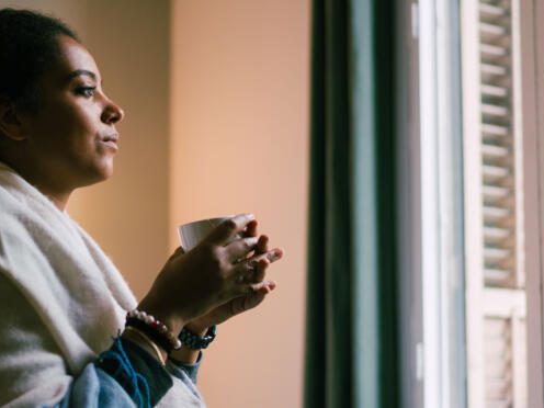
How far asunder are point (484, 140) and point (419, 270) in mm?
362

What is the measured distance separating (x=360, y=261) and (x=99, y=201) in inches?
47.9

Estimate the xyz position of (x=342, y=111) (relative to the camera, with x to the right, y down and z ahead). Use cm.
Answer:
(18, -23, 227)

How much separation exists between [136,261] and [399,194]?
122cm

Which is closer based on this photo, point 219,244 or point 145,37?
point 219,244

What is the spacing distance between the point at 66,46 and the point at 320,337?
1.31m

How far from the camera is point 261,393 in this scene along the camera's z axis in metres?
2.77

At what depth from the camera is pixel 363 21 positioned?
226 cm

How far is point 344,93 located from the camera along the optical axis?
2.28 metres

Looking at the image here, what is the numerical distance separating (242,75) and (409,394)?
4.08 ft

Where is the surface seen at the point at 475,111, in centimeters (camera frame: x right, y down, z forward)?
(52, -24, 233)

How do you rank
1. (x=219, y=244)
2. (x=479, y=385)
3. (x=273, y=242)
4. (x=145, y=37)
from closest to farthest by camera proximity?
(x=219, y=244) → (x=479, y=385) → (x=273, y=242) → (x=145, y=37)

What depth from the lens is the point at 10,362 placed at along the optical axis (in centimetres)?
89

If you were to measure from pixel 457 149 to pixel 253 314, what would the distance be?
2.84ft

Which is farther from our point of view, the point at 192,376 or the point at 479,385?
the point at 479,385

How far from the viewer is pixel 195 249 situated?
103 cm

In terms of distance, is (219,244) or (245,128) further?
(245,128)

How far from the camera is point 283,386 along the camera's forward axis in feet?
8.70

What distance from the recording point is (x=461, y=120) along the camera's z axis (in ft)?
7.73

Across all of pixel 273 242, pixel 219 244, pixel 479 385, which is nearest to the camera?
pixel 219 244

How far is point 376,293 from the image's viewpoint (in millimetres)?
2210

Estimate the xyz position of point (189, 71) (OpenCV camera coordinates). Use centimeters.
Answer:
(-30, -47, 327)

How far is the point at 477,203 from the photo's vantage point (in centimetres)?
229
